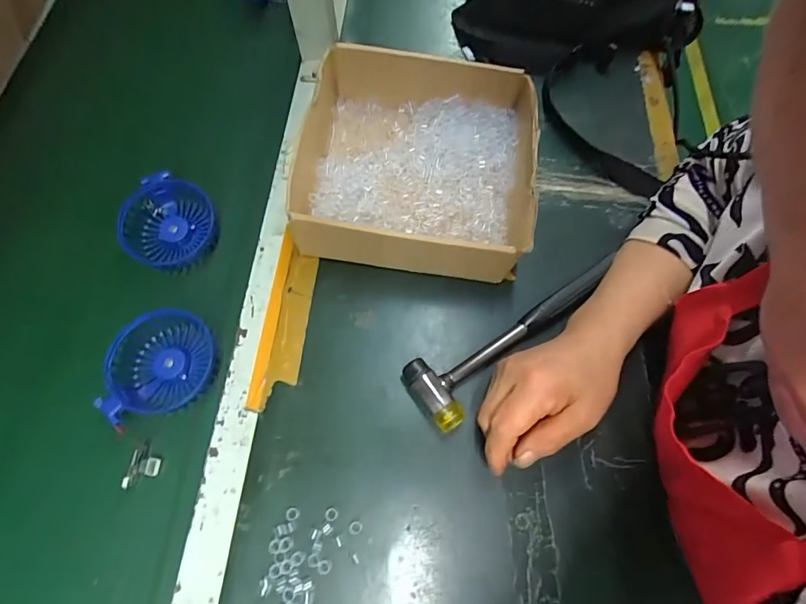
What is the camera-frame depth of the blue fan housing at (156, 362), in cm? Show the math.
Edge pixels: (104, 368), (216, 368)
Real size across the view: about 9.9 cm
Size in the image = 216 - 104 = 112 px
Focal length: about 430 px
Depth = focal length * real size / size in the image = 430 * 9.9 / 112 = 38.0 cm
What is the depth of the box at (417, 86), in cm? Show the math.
Edge pixels: (290, 165), (536, 165)
Real size across the view: about 24.5 cm
Size in the image = 536 - 290 = 246 px
Depth = focal length * real size / size in the image = 430 * 24.5 / 246 = 42.8 cm
